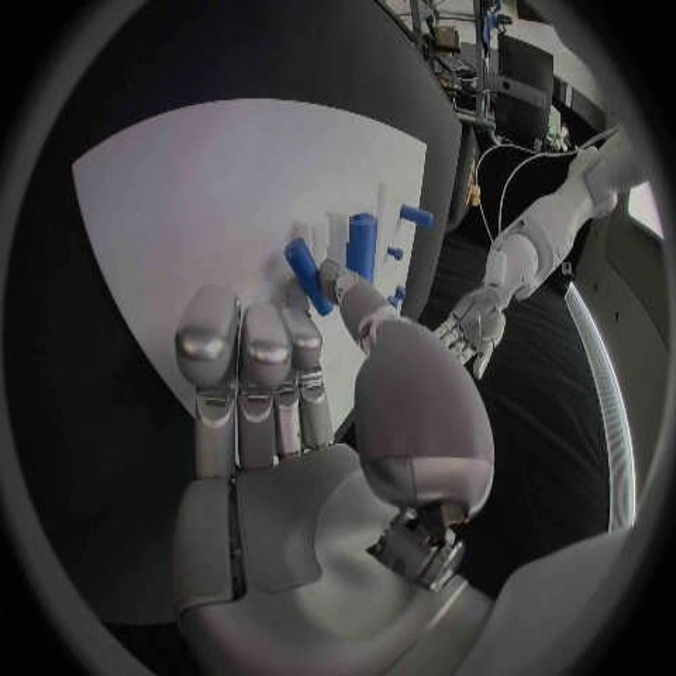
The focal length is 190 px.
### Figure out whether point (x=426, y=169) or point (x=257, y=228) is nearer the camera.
Point (x=257, y=228).

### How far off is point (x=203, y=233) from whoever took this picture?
7.7 cm.

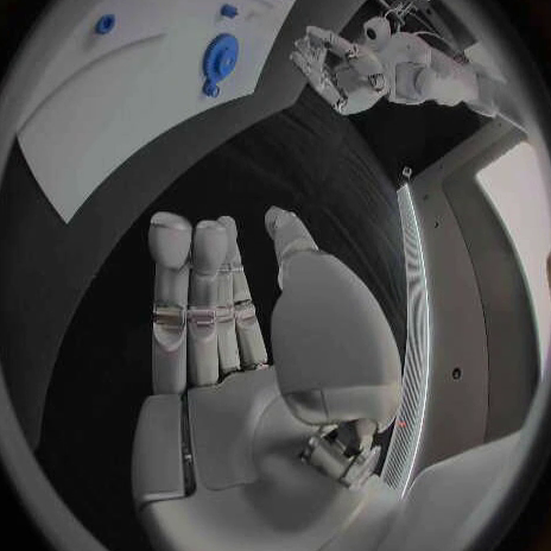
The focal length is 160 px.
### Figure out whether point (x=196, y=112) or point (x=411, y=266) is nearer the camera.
Point (x=196, y=112).

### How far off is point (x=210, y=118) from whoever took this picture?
22.7 cm.

